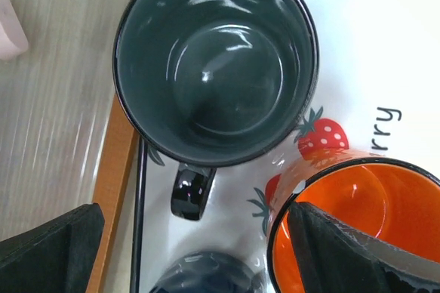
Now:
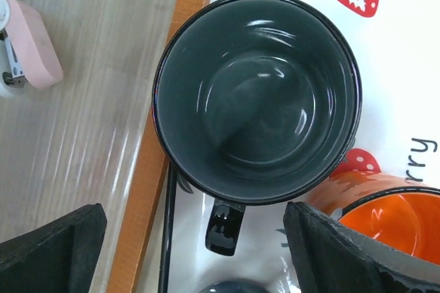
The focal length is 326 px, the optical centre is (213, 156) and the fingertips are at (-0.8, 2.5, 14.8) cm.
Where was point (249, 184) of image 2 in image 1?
[213, 149]
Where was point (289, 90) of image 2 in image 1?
[258, 60]
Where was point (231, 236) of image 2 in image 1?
[196, 203]
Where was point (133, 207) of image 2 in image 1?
[104, 179]
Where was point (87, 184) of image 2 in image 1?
[58, 159]
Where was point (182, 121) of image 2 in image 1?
[149, 90]
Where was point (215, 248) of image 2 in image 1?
[184, 214]
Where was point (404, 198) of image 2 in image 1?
[368, 169]
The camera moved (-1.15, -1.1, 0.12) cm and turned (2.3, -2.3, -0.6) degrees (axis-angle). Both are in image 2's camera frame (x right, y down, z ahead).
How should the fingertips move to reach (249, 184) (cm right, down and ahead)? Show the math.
Same point in image 1: (213, 149)
Lens distortion: small
Corrected for the turn = (213, 149) rotated by (-2.3, 2.3, 0.6) degrees = (226, 162)
Shift in x = 226 - 249 = -23 px
Pixels from centre = 226 - 213 = 13 px
Depth = (focal length * move right - pixels from centre * move ahead) / shift = (326 * (-1.15) - 13 * 0.12) / (-23) = (-374.9 - 1.56) / (-23) = -376.46 / (-23) = 16.4 cm
Right of the camera = (x - centre x) * depth / focal length = (249 - 213) * 16.4 / 326 = 1.8 cm
Down from the camera = (y - centre y) * depth / focal length = (184 - 156) * 16.4 / 326 = 1.4 cm
From the fingertips = (right, down, depth) - fingertips = (1.8, 1.4, 16.4) - (-0.8, 2.5, 14.8) = (2.6, -1.1, 1.6) cm
Between the fingers? no
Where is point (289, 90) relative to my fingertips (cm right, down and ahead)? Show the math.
Same point in image 1: (258, 60)
Lens distortion: small
Corrected for the turn = (258, 60) rotated by (-2.3, 2.3, 0.6) degrees = (272, 74)
Shift in x = 272 - 289 = -17 px
Pixels from centre = 272 - 213 = 59 px
Depth = (focal length * move right - pixels from centre * move ahead) / shift = (326 * (-1.15) - 59 * 0.12) / (-17) = (-374.9 - 7.08) / (-17) = -381.98 / (-17) = 22.5 cm
Right of the camera = (x - centre x) * depth / focal length = (289 - 213) * 22.5 / 326 = 5.2 cm
Down from the camera = (y - centre y) * depth / focal length = (90 - 156) * 22.5 / 326 = -4.6 cm
From the fingertips = (right, down, depth) - fingertips = (5.2, -4.6, 22.5) - (-0.8, 2.5, 14.8) = (6.0, -7.1, 7.7) cm
Between the fingers? no
